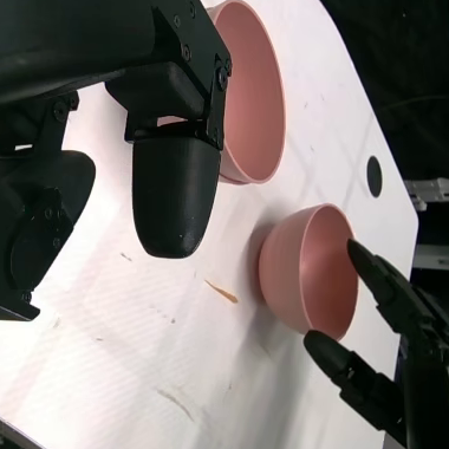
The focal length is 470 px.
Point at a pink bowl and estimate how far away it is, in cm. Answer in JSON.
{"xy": [255, 108], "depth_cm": 36.0}
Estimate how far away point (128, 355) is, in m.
0.30
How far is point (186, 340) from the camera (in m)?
0.34
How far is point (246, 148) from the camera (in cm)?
35.2
